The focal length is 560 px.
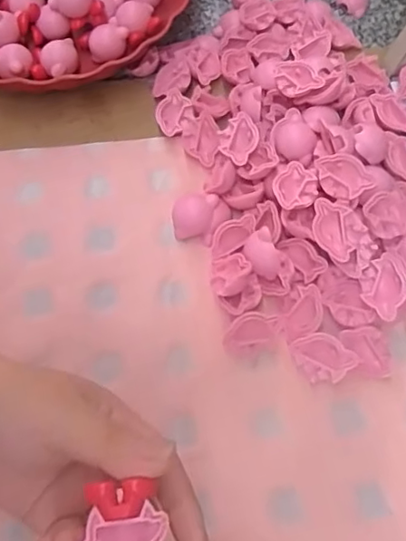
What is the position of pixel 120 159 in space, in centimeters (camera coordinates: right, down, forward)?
(-6.1, -8.3, 39.4)

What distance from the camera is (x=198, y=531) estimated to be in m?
0.259

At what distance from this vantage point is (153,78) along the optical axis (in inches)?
16.12

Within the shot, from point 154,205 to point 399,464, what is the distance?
211mm

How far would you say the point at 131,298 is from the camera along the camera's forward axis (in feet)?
1.221

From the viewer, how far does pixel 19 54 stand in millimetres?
382

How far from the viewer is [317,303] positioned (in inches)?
14.22

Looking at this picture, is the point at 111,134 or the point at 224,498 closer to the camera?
the point at 224,498

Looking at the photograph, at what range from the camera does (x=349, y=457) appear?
1.176 ft

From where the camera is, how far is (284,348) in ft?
1.196

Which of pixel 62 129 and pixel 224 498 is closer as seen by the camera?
pixel 224 498

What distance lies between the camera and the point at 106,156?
0.393 m

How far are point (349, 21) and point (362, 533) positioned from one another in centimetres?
35.9

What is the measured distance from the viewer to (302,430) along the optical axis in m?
0.360

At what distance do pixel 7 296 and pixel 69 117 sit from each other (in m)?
0.137

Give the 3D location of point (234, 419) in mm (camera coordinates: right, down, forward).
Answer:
(16, 81, 359)

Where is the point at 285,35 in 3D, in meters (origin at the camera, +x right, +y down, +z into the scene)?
(0.066, -0.188, 0.419)

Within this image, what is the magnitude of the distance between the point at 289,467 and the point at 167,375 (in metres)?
0.085

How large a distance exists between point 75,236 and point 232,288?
0.111 m

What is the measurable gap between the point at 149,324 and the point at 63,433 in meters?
0.118
